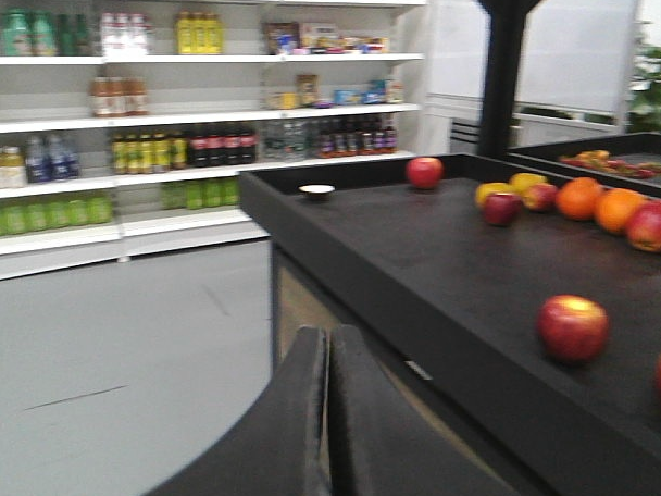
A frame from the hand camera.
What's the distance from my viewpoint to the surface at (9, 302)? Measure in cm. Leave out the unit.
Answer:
240.0
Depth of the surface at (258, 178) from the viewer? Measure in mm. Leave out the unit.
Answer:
1364
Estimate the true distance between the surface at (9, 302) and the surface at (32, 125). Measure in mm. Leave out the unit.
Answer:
859
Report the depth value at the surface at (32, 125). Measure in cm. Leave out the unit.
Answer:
260.2
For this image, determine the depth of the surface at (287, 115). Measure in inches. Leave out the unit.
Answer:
120.9
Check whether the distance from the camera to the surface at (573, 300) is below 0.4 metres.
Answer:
Nope.
